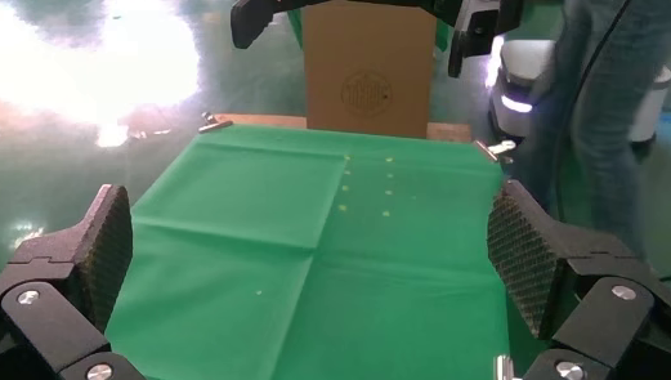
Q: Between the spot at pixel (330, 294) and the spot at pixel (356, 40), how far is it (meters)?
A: Close to 1.172 metres.
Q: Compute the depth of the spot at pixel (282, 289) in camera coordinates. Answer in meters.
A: Somewhere near 0.788 metres.
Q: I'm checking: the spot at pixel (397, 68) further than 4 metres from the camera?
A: no
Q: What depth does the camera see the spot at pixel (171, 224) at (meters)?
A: That's 0.880 metres.
